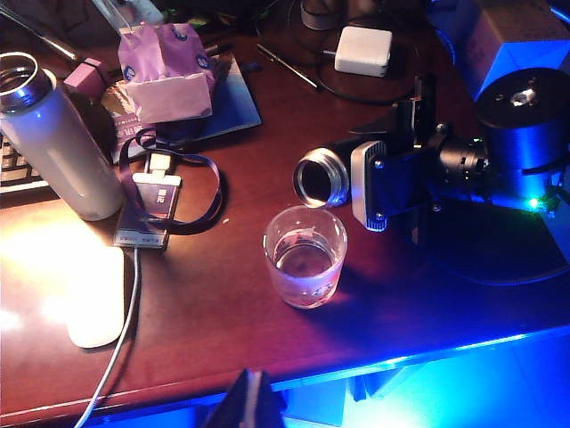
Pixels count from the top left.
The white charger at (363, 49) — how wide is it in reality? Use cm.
I'd put it at 8.0 centimeters.
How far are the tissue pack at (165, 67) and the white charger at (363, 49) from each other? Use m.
They're about 0.293 meters apart.
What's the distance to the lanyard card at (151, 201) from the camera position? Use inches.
About 20.0 inches from the camera.
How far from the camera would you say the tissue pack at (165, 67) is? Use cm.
Its depth is about 50.6 centimeters.
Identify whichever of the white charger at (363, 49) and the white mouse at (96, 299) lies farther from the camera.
The white charger, I'd say.
